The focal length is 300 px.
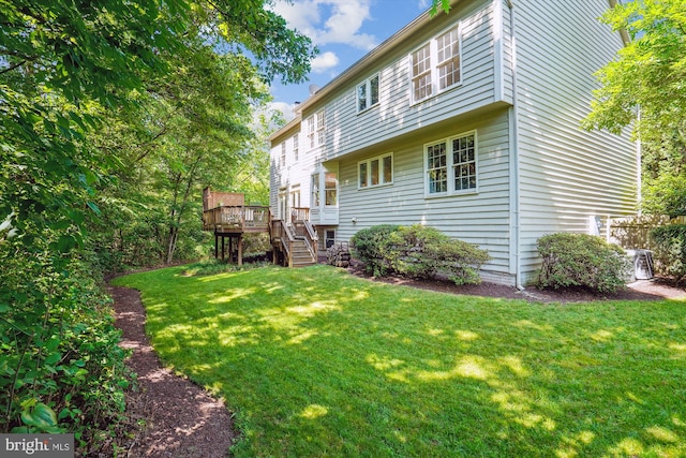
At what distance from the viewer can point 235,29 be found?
16.1 feet

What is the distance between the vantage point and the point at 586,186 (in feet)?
28.6

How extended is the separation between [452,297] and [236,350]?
3.98m

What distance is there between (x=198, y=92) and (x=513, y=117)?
6693 millimetres

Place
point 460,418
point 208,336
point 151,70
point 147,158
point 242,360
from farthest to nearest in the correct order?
point 147,158
point 208,336
point 242,360
point 460,418
point 151,70

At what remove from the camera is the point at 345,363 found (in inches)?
145

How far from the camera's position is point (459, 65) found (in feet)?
24.5

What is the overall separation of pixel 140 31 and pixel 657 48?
30.6 feet

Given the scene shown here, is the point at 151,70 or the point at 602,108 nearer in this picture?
the point at 151,70

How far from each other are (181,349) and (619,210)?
42.7 feet

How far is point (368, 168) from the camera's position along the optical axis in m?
11.1

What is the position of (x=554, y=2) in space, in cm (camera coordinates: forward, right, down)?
(788, 553, -590)

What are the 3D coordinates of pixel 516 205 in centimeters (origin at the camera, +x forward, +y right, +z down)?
(675, 387, -53)

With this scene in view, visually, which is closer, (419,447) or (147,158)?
(419,447)

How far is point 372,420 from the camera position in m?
2.64

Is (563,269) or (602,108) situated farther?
(602,108)

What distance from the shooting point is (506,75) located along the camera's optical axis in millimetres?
6672

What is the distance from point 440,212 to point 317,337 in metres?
5.44

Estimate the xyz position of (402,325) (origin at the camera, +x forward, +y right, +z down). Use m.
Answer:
(4.72, 0.93, 1.51)

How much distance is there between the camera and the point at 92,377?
2.33 meters

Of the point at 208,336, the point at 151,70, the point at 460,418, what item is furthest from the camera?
the point at 208,336

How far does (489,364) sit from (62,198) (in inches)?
163

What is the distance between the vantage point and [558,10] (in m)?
8.00
